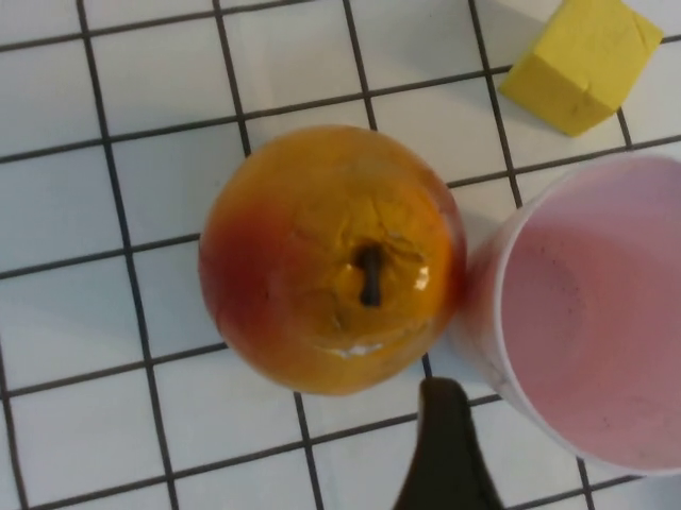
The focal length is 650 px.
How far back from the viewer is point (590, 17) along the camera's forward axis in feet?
0.795

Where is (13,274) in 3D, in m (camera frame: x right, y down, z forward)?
(-0.129, 0.005, 0.256)

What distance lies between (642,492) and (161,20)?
28.2 cm

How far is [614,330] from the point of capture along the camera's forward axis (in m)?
0.250

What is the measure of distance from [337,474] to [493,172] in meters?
0.143

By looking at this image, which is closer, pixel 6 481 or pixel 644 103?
pixel 6 481

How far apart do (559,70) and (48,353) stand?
22.3 centimetres

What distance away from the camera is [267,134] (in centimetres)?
27.1

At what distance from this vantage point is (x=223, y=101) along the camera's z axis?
275mm

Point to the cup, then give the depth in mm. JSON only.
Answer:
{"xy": [596, 320], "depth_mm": 260}

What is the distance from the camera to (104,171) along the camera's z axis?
26.5 centimetres

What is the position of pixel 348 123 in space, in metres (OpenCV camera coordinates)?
(0.002, -0.059, 0.275)

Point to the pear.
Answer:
[331,261]

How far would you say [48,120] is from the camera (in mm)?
266

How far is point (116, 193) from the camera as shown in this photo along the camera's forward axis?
10.36 inches

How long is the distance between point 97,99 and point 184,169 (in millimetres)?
45

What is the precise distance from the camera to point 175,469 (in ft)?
0.829
